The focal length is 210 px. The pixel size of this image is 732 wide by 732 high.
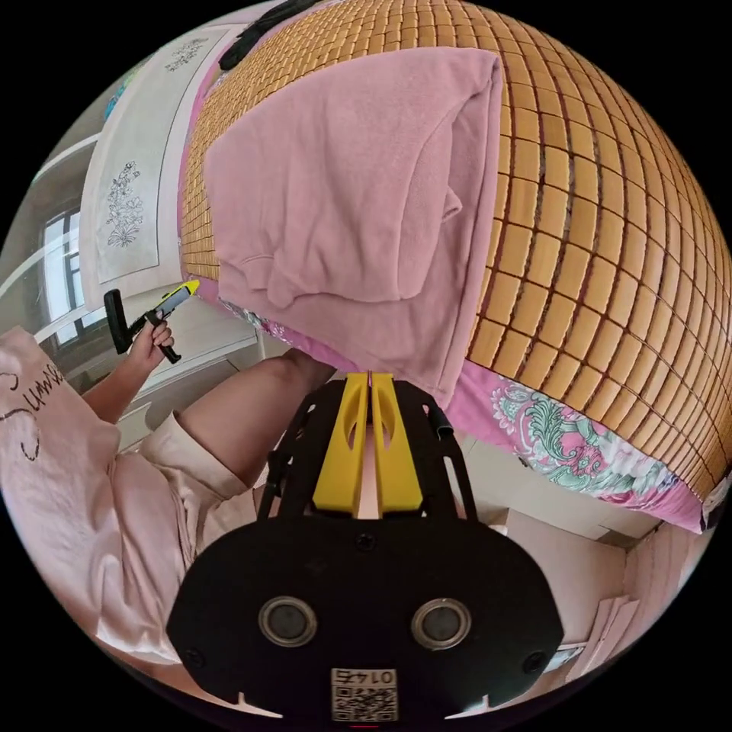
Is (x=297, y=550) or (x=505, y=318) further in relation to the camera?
(x=505, y=318)

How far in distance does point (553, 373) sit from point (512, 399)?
54mm

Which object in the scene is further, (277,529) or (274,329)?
(274,329)

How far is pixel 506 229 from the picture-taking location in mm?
141

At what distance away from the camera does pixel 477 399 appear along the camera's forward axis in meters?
0.227

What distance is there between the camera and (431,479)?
0.209 ft

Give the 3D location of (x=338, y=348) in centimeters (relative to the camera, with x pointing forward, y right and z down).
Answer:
(30.4, -3.7, -3.4)

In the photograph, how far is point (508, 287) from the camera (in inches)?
6.41

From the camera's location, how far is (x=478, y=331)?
196mm

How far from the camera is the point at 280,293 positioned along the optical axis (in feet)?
0.989

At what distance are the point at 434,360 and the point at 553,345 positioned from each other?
12.6cm

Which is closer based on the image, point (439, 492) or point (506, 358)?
point (439, 492)

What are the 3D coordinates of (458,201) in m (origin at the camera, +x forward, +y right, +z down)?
(0.138, 0.082, -0.147)

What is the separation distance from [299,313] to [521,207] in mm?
313

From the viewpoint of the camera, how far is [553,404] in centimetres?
17.1

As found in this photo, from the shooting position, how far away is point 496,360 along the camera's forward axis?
19.5cm

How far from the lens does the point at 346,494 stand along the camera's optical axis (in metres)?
0.060

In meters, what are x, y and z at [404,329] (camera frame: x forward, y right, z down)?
(0.235, 0.046, -0.049)

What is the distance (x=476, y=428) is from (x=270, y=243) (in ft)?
1.287

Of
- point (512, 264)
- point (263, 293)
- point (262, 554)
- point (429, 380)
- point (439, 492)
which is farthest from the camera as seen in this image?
point (263, 293)

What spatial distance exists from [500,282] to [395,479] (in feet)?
0.642

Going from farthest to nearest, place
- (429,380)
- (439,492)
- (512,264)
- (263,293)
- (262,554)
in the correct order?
(263,293) → (429,380) → (512,264) → (439,492) → (262,554)

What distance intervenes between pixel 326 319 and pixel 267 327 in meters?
0.180
